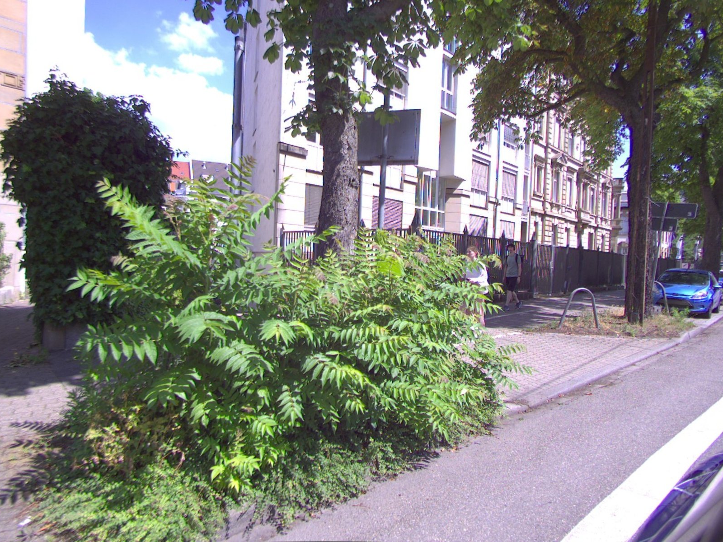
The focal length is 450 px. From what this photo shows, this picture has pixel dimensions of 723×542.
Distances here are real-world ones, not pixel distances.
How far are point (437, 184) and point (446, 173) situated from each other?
28.0 inches

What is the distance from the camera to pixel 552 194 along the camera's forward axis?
3366 cm

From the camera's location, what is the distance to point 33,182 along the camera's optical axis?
15.7ft

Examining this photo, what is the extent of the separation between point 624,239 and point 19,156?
60090 mm

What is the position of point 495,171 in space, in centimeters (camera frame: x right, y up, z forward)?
(775, 560, 2685)

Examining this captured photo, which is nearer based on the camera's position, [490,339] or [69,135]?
[69,135]

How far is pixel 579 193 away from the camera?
38180 mm

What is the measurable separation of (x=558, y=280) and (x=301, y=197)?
10880 millimetres

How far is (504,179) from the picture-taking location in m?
27.6

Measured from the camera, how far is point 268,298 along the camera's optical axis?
3057 mm

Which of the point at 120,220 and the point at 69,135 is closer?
the point at 69,135

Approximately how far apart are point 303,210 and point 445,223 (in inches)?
411

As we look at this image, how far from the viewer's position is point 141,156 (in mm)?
5719

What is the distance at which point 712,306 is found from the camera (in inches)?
577

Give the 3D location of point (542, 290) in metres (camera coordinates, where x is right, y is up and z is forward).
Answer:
(6.75, -0.70, 17.47)

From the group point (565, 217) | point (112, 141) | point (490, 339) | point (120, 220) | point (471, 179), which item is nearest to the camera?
point (112, 141)

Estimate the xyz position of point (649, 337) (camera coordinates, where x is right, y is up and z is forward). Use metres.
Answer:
(5.79, -1.30, 9.57)

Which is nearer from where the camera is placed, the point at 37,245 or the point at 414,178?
the point at 37,245

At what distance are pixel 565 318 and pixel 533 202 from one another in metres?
22.4

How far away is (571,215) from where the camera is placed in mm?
36550

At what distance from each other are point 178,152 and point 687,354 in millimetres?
8922

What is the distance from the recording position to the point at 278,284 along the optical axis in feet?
10.1

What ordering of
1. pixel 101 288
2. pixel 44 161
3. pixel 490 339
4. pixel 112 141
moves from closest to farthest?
pixel 101 288 < pixel 44 161 < pixel 112 141 < pixel 490 339
